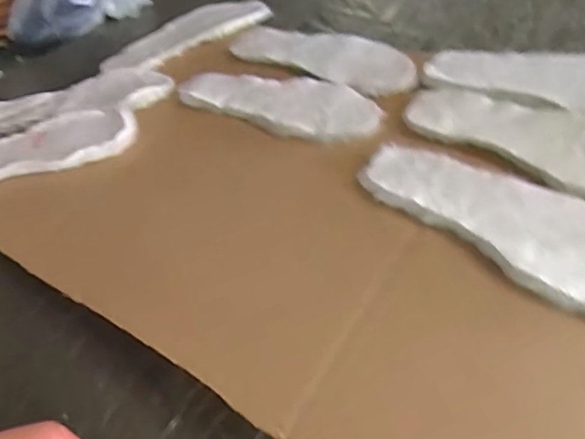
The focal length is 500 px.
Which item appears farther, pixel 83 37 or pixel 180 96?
pixel 83 37

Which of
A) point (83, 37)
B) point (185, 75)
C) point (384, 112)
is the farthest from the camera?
point (83, 37)

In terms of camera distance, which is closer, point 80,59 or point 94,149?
point 94,149

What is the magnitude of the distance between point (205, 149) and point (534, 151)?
37.8 cm

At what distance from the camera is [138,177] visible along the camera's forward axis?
2.078 ft

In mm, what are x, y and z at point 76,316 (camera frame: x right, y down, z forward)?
(-234, 106, 550)

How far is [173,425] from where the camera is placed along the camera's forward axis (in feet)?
1.602

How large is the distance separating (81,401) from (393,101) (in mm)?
478

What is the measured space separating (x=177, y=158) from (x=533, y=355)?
1.491 ft

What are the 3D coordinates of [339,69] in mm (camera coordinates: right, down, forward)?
(63, -199, 671)

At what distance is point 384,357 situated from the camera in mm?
416

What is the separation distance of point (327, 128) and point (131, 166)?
25.5cm

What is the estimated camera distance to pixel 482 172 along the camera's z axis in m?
0.497

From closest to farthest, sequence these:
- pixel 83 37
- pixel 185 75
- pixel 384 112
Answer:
pixel 384 112
pixel 185 75
pixel 83 37

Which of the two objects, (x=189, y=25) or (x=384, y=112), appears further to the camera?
(x=189, y=25)

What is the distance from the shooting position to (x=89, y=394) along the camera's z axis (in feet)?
1.688

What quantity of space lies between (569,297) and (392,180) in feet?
0.629

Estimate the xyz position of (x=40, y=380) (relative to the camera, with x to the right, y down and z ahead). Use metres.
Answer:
(-0.259, 0.165, 0.521)

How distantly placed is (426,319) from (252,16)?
0.588m

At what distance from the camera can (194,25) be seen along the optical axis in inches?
31.55

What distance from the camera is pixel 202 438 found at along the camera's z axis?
0.478 meters

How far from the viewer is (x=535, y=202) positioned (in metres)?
0.460

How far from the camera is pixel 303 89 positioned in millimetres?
661
